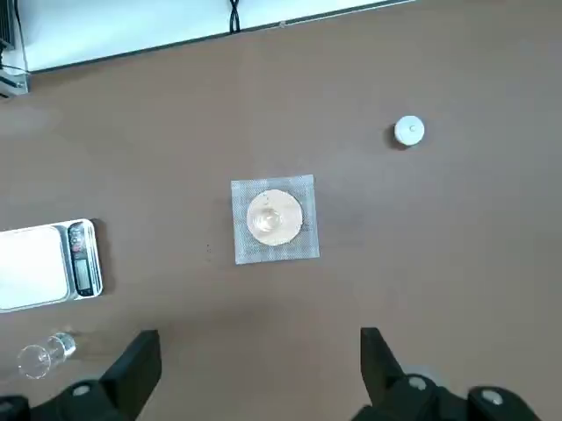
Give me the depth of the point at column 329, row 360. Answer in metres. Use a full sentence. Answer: Seen from the camera, the point at column 329, row 360 lies at a depth of 0.628 metres.
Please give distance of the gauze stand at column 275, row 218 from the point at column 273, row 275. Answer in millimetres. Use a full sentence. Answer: The point at column 273, row 275 lies at a distance from the gauze stand at column 275, row 218 of about 170 millimetres.
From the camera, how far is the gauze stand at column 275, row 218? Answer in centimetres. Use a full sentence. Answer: In camera coordinates, the gauze stand at column 275, row 218 has a depth of 50.5 centimetres.
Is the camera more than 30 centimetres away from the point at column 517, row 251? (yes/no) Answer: Yes.
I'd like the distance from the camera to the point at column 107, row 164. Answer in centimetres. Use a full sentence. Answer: From where the picture was taken, the point at column 107, row 164 is about 65.3 centimetres away.
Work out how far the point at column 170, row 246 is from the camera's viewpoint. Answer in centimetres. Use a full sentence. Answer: The point at column 170, row 246 is at a depth of 64.5 centimetres.
